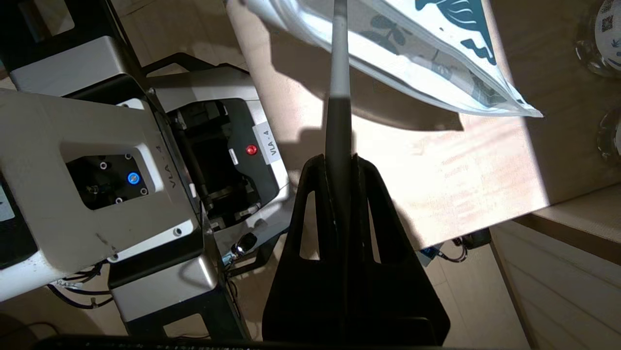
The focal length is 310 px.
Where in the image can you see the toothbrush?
[339, 73]

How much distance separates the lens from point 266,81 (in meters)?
0.287

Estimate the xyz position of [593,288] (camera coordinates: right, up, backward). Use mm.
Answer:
(591, -239, -654)

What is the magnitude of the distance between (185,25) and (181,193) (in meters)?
0.875

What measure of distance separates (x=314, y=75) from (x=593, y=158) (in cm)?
25.8

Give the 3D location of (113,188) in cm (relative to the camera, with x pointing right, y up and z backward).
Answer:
(-29.4, -2.0, -46.1)

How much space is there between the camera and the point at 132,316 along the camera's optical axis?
1.474 ft

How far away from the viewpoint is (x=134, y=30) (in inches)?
43.64

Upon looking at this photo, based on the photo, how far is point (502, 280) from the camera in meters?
1.155

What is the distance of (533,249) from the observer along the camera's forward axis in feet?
2.740

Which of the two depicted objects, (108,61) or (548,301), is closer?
(108,61)

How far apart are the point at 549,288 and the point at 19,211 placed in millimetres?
1078

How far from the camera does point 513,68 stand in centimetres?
26.9

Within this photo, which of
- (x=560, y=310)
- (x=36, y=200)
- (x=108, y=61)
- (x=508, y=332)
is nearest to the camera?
(x=36, y=200)

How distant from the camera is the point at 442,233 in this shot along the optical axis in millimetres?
289

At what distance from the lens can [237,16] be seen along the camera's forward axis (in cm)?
28.3

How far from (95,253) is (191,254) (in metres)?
0.207

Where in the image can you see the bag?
(427, 63)

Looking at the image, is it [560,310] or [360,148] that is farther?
[560,310]
